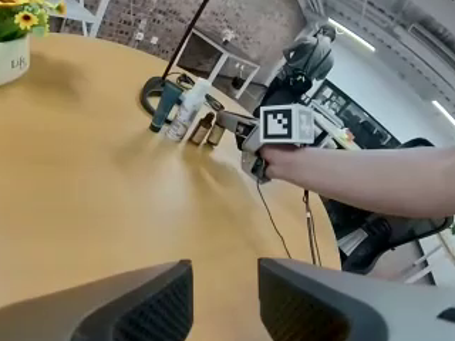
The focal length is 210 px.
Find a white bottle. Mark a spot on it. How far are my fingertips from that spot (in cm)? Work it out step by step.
Where the fingertips would meet: at (234, 249), depth ≈ 11.0 cm
White bottle: at (194, 97), depth ≈ 39.7 cm
Forward = object depth - fingertip depth = 39.7 - 11.0 = 28.7 cm
Right of the fingertips ≈ -5.6 cm
Down from the fingertips ≈ -15.5 cm
Total distance = √(forward² + right² + down²) = √(28.7² + (-5.6)² + (-15.5)²) = 33.1 cm
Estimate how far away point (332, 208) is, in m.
1.08
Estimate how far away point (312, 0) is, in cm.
392.1
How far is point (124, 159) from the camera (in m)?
0.34
